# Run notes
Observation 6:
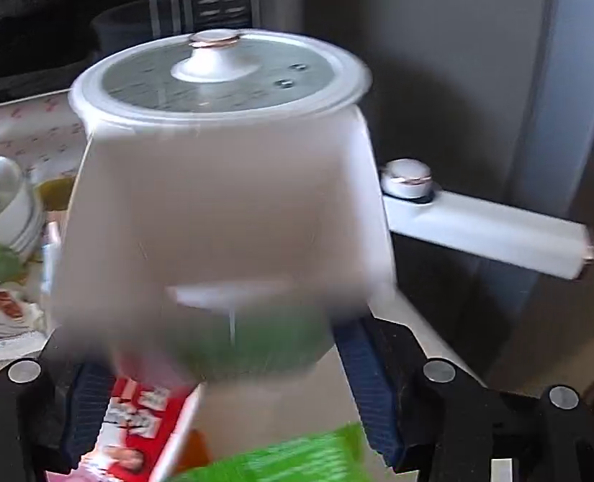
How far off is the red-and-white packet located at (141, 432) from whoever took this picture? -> around 22.6 centimetres
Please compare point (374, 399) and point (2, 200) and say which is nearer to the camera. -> point (374, 399)
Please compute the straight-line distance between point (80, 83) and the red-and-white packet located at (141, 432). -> around 26.6 centimetres
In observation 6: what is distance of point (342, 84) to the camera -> around 30.9 centimetres
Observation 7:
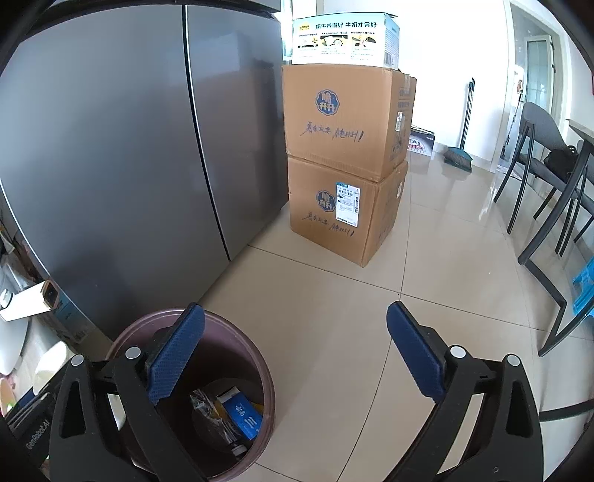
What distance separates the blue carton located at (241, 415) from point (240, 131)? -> around 70.8 centimetres
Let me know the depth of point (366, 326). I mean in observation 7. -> around 58.7 centimetres
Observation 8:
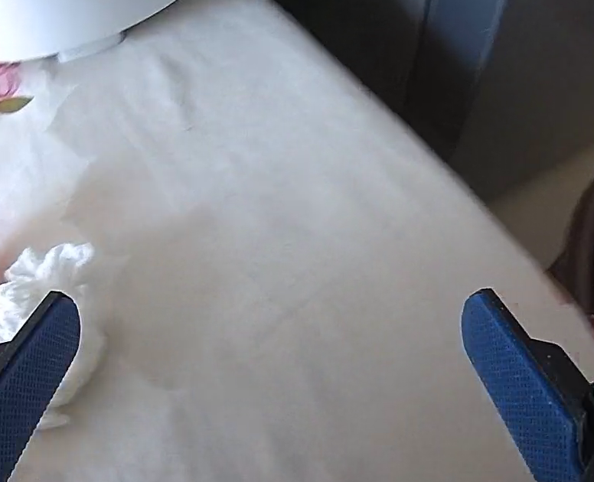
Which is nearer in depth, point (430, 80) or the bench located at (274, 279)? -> the bench located at (274, 279)
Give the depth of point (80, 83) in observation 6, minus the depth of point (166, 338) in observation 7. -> 23.7 centimetres
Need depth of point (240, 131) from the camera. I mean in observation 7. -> around 57.6 centimetres
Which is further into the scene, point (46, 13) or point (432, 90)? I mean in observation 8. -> point (432, 90)
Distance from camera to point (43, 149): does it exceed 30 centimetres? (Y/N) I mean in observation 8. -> N
